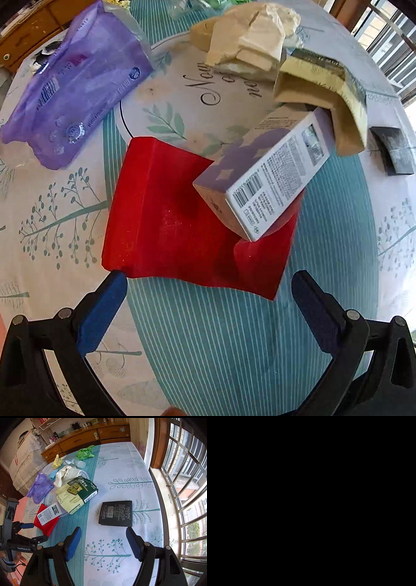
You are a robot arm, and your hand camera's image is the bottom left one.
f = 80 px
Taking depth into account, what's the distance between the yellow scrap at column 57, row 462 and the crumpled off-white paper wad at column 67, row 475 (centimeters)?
22.6 cm.
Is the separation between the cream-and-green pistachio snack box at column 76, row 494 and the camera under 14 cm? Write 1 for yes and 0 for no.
0
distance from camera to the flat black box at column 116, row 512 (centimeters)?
16.8 cm.
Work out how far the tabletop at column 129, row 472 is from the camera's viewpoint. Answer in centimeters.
21.8 cm.
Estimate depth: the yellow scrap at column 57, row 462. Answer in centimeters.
30.7 cm.
